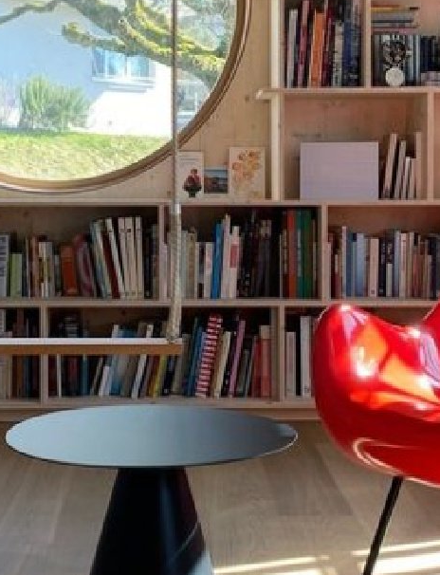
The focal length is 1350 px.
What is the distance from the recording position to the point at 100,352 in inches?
119

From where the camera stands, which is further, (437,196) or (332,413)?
(437,196)

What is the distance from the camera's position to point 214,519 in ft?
12.8

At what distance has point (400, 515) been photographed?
3.94m

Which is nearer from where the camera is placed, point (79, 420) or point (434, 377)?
point (79, 420)

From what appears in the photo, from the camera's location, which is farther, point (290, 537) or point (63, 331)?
point (63, 331)

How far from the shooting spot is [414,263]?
532 cm

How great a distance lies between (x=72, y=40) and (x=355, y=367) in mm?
2897

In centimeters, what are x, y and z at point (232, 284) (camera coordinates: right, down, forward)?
(5, -1, 526)

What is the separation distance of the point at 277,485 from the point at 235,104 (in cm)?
188

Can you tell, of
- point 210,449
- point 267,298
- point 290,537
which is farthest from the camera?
point 267,298

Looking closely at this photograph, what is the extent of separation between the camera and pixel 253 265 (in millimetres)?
5287

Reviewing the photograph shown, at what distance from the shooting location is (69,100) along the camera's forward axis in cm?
571

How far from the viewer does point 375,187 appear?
17.2ft

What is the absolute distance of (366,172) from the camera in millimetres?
5254

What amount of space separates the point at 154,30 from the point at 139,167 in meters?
0.61

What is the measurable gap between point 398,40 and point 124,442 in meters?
3.03

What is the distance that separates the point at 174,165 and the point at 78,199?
59.6 inches

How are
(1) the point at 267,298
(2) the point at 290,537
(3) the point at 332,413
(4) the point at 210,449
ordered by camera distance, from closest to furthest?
(4) the point at 210,449
(3) the point at 332,413
(2) the point at 290,537
(1) the point at 267,298

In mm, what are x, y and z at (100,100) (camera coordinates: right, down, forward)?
(-511, -797, 5722)

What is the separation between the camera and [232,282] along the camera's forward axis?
5266mm

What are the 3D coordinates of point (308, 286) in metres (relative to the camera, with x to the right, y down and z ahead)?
(0.34, -0.01, 5.27)

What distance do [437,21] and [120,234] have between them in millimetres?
1538
